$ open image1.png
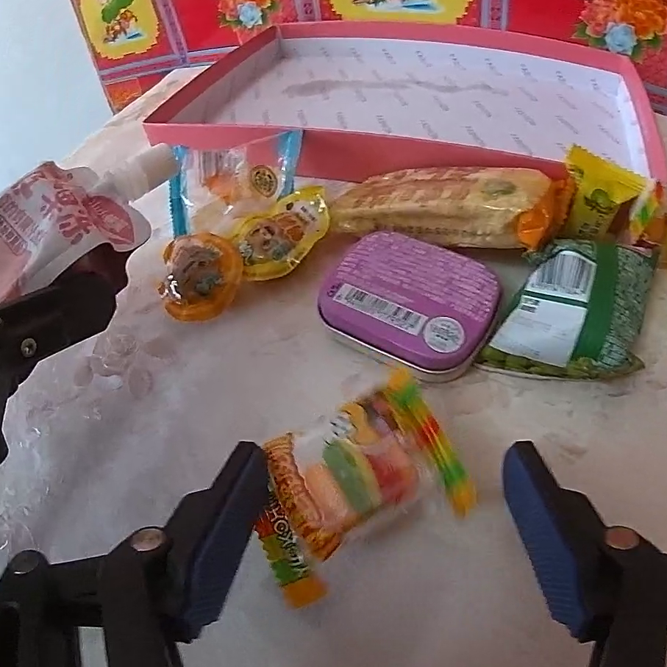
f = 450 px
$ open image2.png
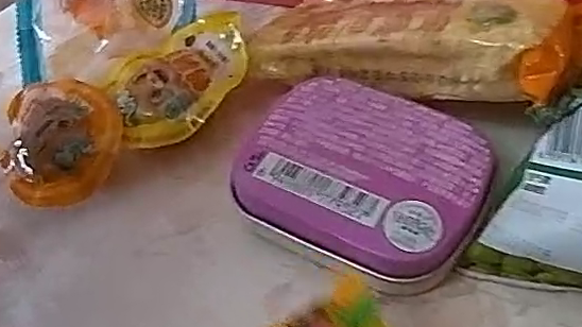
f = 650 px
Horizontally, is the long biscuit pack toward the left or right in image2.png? right
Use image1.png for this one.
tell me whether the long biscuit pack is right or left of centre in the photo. right
